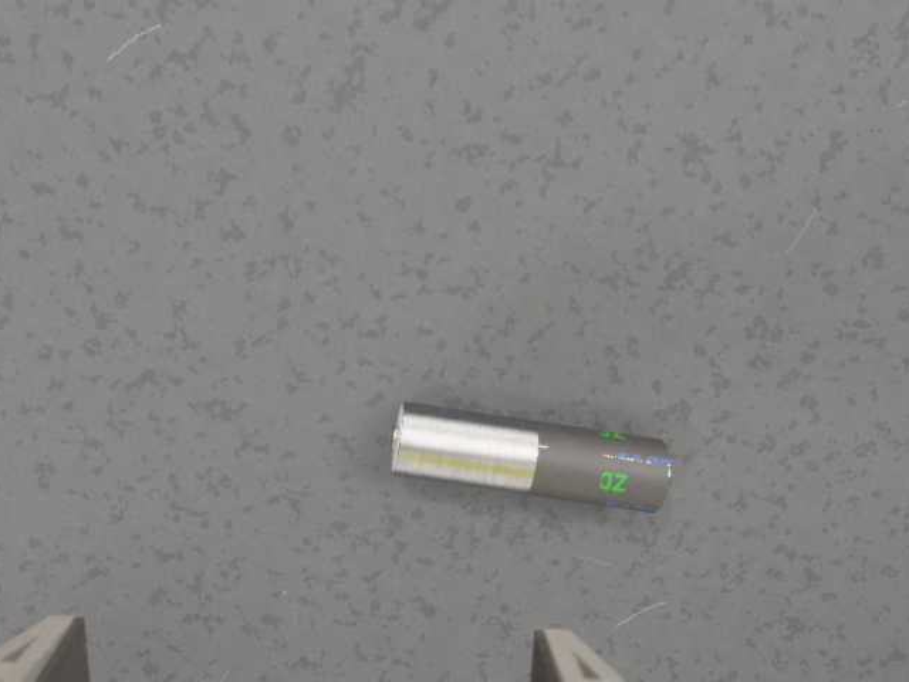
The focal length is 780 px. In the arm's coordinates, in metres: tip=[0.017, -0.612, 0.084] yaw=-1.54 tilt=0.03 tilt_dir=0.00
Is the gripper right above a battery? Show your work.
Battery: at (530, 458)
Spot straight below the gripper: (346, 436)
Offset right in the image ≈ 0.044 m
Offset up in the image ≈ 0.003 m
Image right, in the arm's axes = (cos(yaw), sin(yaw)) = (cos(-1.54), sin(-1.54)) = (0.031, -1.000)
Image up, in the arm's axes = (-sin(yaw), cos(yaw)) = (1.000, 0.031)
Move = offset right · image right + offset up · image up = 0.044 · (0.031, -1.000) + 0.003 · (1.000, 0.031) = (0.004, -0.044) m
New position = tip + move = (0.017, -0.612) + (0.004, -0.044) = (0.021, -0.656) m
Length of the move = √(0.004² + (-0.044)²) = 0.044 m
Lined up (within 0.02 m)? 0.044 ≥ 0.02, so no
